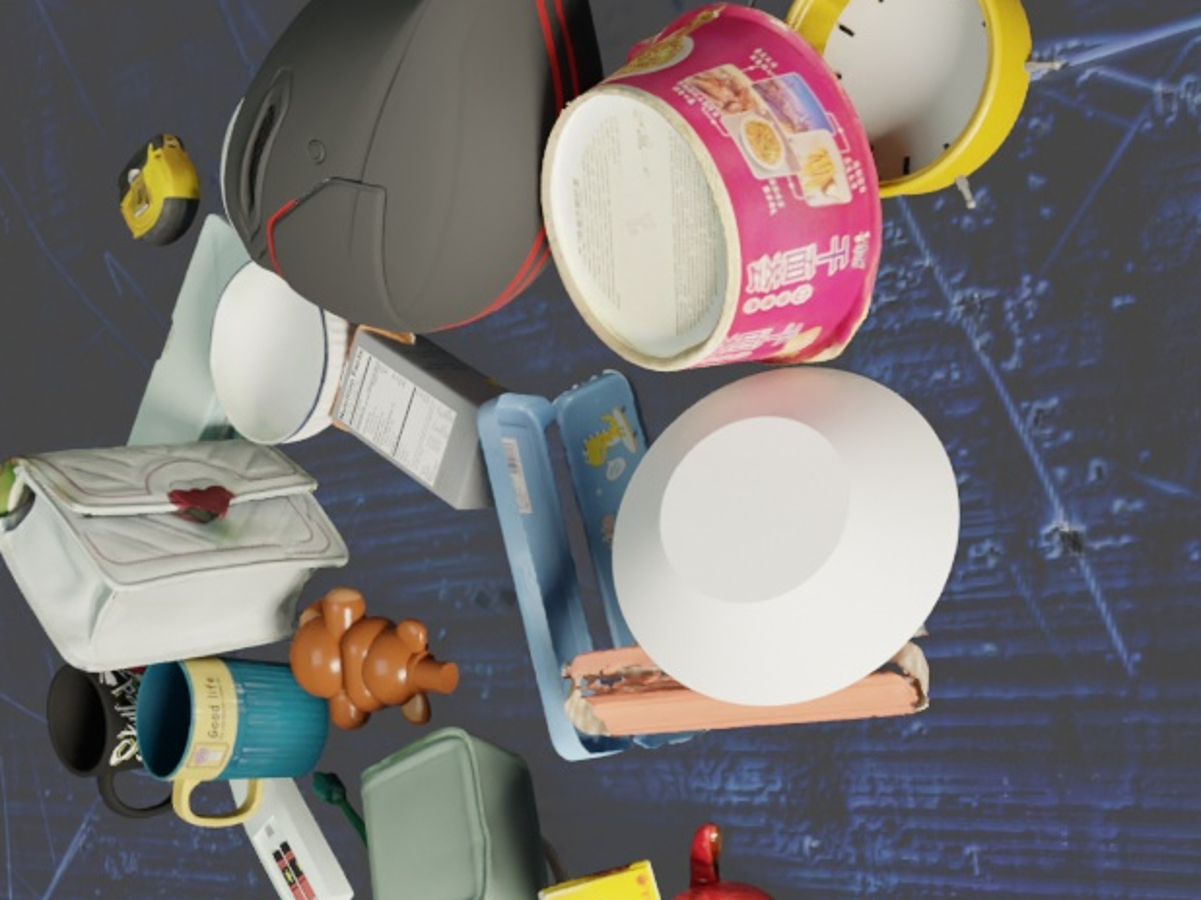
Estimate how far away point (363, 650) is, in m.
1.10
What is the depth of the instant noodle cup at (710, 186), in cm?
86.0
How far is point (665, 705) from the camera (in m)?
0.86
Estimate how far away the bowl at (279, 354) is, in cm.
114.1
